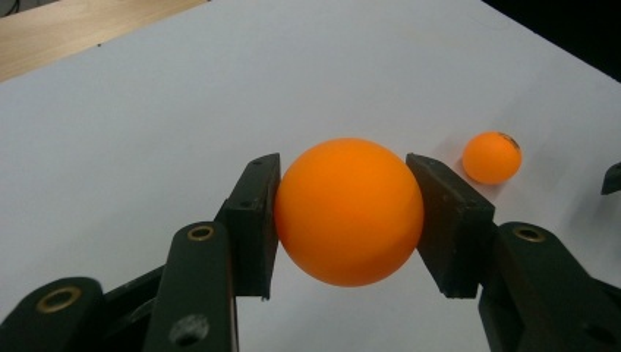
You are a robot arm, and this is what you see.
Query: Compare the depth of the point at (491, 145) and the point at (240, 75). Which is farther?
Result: point at (240, 75)
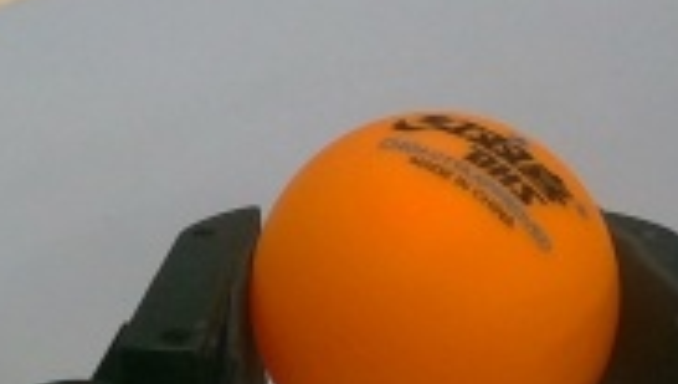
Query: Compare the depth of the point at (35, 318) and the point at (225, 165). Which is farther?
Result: point at (225, 165)
